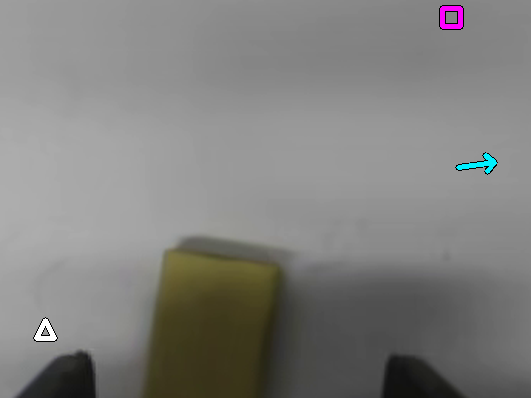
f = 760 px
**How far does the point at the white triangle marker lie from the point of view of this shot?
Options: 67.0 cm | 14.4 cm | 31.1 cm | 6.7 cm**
14.4 cm

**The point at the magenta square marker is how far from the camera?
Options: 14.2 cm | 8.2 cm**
14.2 cm

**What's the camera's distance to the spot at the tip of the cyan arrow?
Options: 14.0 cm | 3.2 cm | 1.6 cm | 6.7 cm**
14.0 cm

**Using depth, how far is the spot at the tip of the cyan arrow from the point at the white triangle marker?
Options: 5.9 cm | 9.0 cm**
9.0 cm

